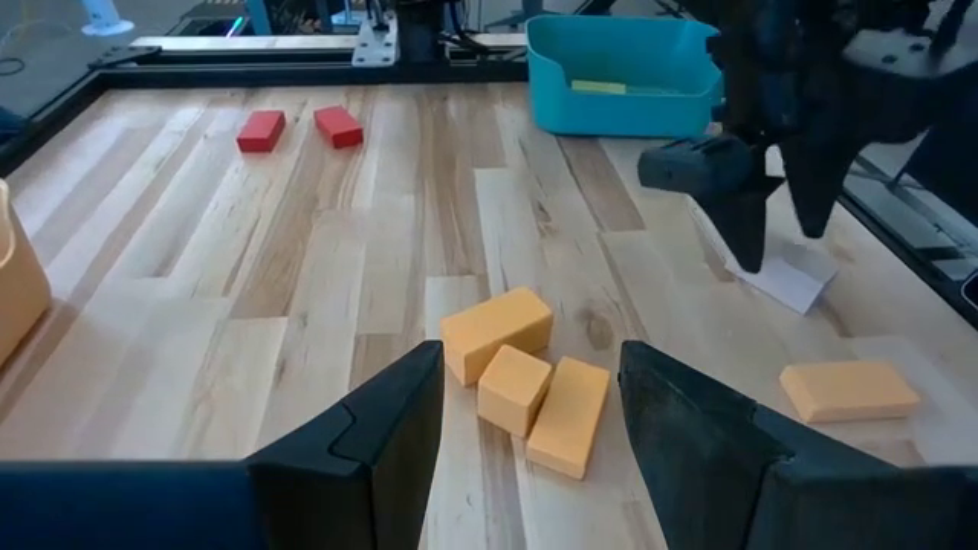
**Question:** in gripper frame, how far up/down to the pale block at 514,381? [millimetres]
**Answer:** 77 millimetres down

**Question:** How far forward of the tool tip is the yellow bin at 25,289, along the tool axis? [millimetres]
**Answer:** 171 millimetres

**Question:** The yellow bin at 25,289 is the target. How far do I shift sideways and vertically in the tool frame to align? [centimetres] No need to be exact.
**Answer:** 29 centimetres to the left; 5 centimetres down

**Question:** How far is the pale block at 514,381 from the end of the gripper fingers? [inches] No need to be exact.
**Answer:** 6 inches

